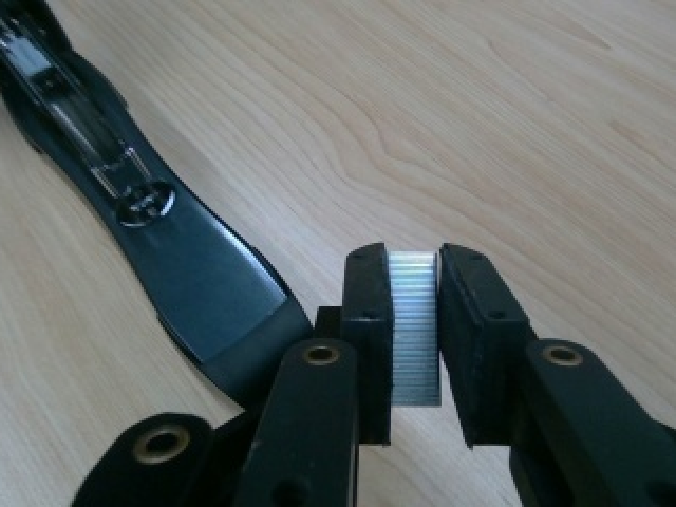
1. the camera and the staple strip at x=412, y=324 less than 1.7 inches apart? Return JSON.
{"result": false}
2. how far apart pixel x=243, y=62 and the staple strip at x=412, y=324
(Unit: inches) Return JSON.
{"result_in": 9.7}
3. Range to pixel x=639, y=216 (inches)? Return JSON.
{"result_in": 8.5}
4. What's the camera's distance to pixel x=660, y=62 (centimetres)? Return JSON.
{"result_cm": 26.5}
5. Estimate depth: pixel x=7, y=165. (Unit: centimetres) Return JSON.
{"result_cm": 26.0}
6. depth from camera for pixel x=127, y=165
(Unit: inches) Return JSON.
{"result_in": 7.9}
